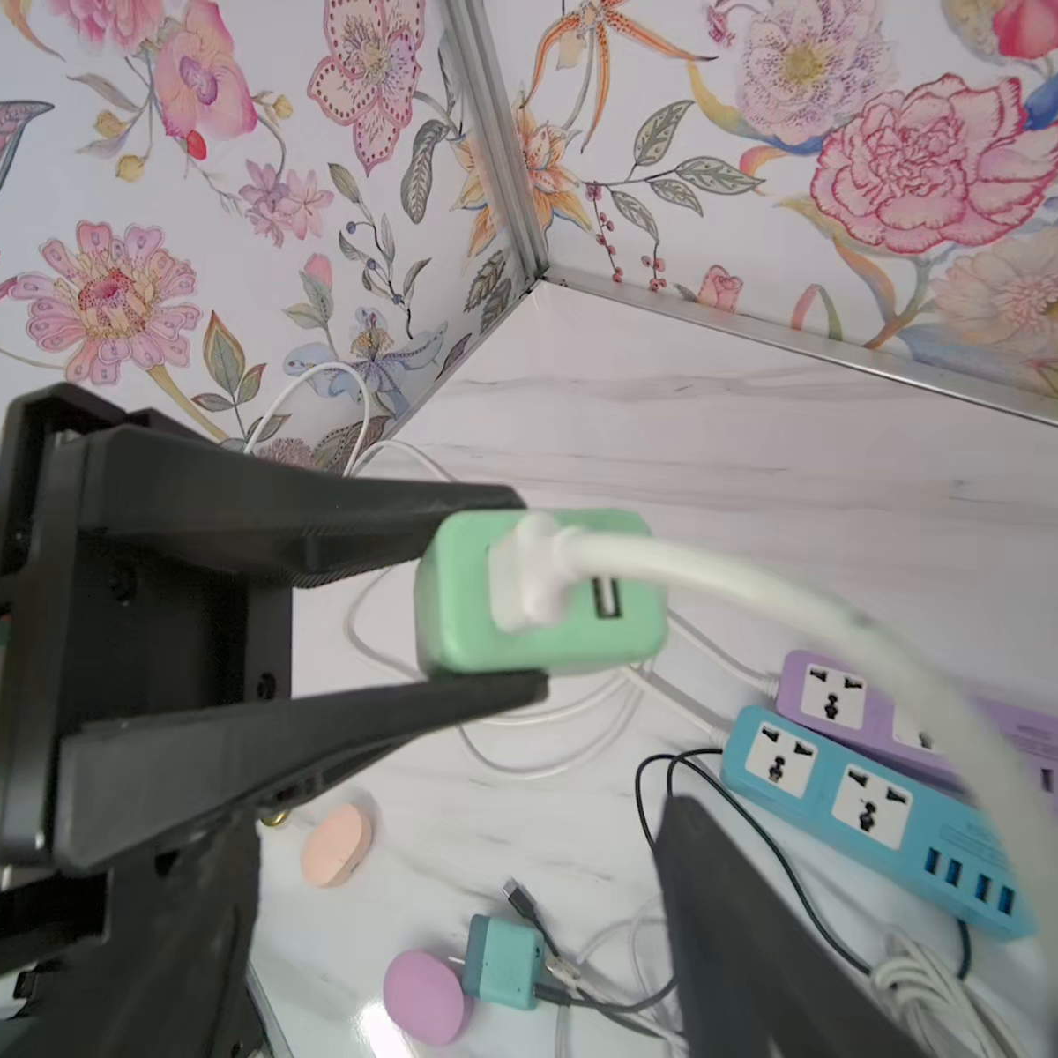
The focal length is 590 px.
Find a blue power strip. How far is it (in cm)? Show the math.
Pixel: (889, 821)
Opposite edges: (864, 863), (912, 779)
Apparent span = √((912 − 864)² + (863 − 779)²) = 97 px
Physical span ≈ 5.4 cm
Depth = focal length × physical span / apparent span = 590 × 5.4 / 97 = 32.8 cm
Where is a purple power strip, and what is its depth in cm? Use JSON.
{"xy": [824, 699], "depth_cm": 39.2}
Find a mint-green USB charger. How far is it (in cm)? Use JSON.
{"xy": [589, 641], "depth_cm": 9.7}
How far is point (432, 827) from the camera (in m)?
0.468
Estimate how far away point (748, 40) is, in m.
0.470
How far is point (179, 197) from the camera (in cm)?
55.1
